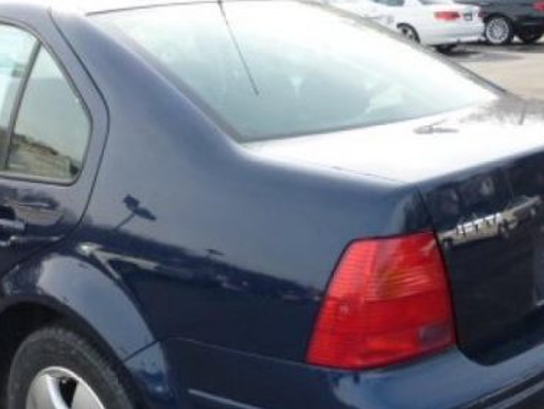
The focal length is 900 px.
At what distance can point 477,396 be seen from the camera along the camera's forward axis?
2138mm

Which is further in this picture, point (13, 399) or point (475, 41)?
point (475, 41)

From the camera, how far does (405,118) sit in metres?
2.81

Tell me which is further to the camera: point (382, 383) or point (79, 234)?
point (79, 234)

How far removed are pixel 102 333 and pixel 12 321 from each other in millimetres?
524

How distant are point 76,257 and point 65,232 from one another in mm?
83

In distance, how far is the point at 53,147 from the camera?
8.59 feet

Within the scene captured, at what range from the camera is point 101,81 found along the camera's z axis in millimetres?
2559

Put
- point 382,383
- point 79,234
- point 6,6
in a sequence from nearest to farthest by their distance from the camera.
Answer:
point 382,383
point 79,234
point 6,6

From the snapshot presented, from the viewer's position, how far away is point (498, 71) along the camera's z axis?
1547cm

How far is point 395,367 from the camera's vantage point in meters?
2.08

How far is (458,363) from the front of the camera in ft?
7.11

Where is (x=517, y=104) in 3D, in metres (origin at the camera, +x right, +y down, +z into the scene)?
(0.84, -0.34, 3.13)

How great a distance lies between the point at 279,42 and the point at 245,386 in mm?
1336

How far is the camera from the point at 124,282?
2.35 meters

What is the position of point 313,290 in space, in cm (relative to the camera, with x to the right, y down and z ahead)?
(9, 20, 207)

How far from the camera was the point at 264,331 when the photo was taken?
2.13m

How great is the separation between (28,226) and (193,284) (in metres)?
0.64

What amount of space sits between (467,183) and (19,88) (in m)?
1.44

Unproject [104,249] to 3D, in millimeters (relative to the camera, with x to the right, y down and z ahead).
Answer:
(-448, 121, 2387)

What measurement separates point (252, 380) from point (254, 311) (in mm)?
167

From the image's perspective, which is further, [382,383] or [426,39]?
[426,39]

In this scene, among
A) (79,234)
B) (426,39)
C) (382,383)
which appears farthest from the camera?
(426,39)
